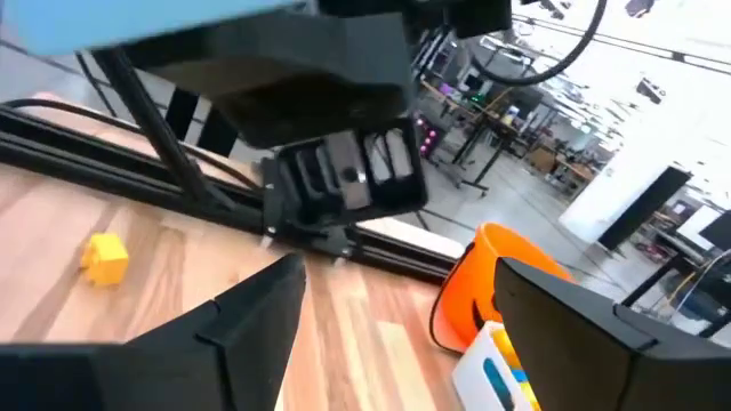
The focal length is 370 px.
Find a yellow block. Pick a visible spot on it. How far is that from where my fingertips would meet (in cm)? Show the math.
Where the fingertips would meet: at (402, 270), depth ~ 10.9 cm
Yellow block: at (105, 258), depth ~ 30.1 cm
Ahead = object depth - fingertip depth = 30.1 - 10.9 = 19.2 cm
Right of the fingertips ~ -22.2 cm
Down from the fingertips ~ 2.3 cm
Total distance = sqrt(ahead**2 + right**2 + down**2) = sqrt(19.2**2 + (-22.2)**2 + 2.3**2) = 29.4 cm
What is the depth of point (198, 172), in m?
0.425
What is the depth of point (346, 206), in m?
0.146
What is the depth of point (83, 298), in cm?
29.7
